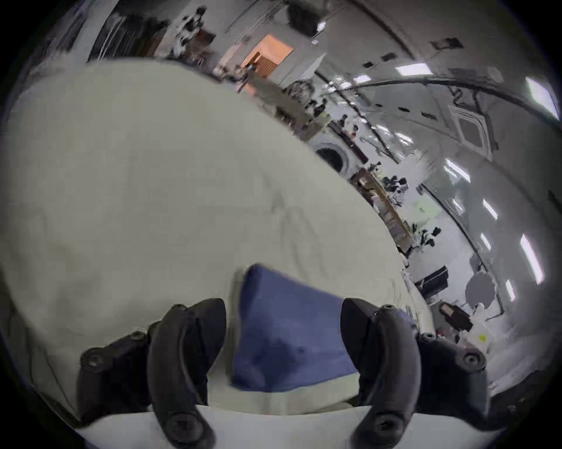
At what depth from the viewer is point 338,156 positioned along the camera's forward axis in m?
1.520

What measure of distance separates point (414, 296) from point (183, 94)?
55.38 inches

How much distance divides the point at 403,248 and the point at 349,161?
11.683 feet

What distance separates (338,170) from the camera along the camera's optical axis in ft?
5.343

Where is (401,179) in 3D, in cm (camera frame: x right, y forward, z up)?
(337.8, 378.3, 126.9)

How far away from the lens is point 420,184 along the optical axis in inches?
215.42

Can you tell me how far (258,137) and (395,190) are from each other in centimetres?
474.4

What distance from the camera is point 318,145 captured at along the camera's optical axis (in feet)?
4.760

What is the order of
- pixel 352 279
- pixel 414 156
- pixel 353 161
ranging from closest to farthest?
pixel 352 279, pixel 353 161, pixel 414 156

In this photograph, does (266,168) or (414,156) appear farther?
(414,156)

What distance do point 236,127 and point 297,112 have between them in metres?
1.279

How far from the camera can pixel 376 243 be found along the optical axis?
706 millimetres

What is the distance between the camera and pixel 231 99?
0.551 meters

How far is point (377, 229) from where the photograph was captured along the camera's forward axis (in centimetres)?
92.4

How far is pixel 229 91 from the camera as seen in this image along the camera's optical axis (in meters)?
0.638

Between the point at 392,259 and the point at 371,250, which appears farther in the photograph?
the point at 392,259

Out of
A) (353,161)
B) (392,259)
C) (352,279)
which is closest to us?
(352,279)

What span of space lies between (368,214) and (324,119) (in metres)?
1.037

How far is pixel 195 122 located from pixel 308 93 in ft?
5.112

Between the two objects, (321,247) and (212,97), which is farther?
(212,97)

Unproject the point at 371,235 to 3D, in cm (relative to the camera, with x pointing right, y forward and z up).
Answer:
(42.0, 70.8, -4.7)

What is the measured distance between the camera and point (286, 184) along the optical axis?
37.3 centimetres

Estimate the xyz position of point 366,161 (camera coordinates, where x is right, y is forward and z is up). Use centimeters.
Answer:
(88.6, 150.0, 66.2)
